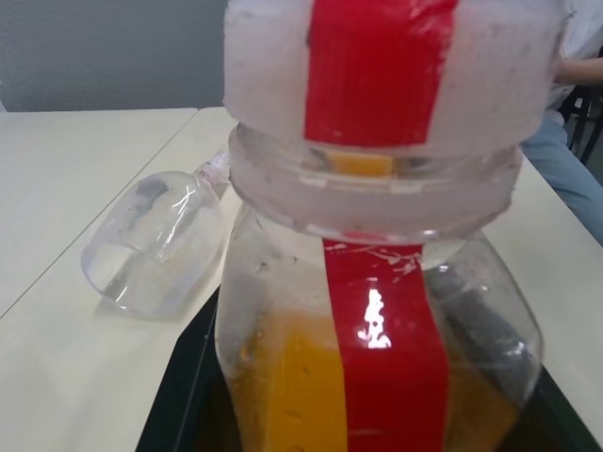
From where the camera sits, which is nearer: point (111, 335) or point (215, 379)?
point (215, 379)

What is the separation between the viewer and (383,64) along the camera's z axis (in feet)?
0.237

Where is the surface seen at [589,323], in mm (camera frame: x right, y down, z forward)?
(161, 53, 207)

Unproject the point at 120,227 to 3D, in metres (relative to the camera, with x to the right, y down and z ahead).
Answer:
(-0.098, -0.001, 0.200)

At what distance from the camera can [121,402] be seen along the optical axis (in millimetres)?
179

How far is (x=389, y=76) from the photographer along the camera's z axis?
0.073m

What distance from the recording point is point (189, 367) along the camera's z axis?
0.062 metres

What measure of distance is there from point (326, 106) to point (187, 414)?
0.202ft

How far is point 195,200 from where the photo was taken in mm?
244

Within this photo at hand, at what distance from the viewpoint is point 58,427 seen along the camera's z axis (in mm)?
171

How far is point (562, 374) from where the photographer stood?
7.25 inches

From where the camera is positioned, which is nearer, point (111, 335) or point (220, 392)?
point (220, 392)

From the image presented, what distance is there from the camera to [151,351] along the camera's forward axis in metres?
0.203

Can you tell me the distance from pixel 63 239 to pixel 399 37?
0.308 metres

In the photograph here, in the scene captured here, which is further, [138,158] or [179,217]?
[138,158]

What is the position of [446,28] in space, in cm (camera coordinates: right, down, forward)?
(2.9, -4.0, 7.3)

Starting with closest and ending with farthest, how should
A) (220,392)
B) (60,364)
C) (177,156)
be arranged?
(220,392)
(60,364)
(177,156)

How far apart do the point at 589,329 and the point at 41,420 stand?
0.932 ft

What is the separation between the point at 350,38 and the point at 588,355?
210 mm

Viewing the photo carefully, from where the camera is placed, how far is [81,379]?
0.191 metres

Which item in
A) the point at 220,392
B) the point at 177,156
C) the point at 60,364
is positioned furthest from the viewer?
the point at 177,156

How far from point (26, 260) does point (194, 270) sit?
0.140 metres
